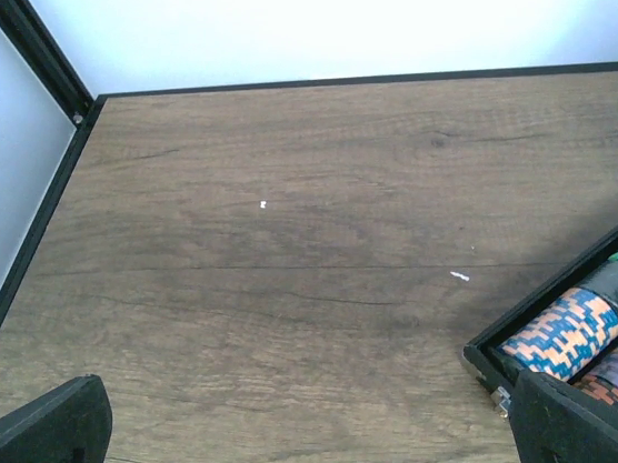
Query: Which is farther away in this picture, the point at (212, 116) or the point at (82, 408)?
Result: The point at (212, 116).
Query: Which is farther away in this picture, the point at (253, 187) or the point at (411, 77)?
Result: The point at (411, 77).
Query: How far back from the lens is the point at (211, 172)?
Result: 435 mm.
